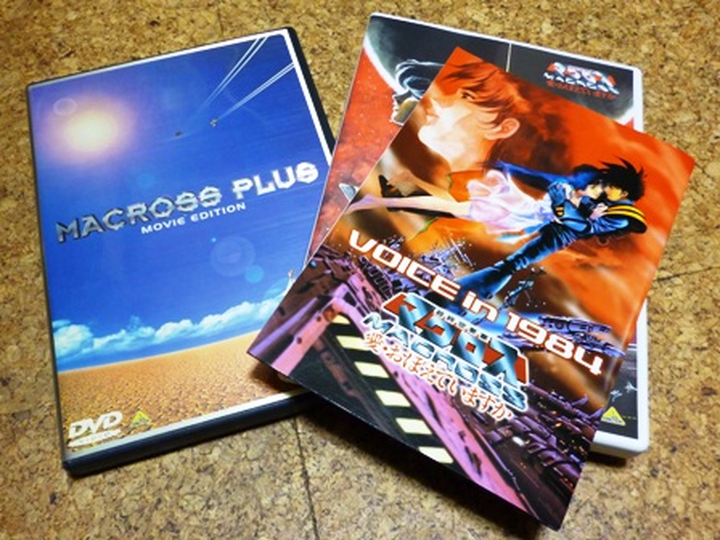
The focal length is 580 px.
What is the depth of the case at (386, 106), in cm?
25.8
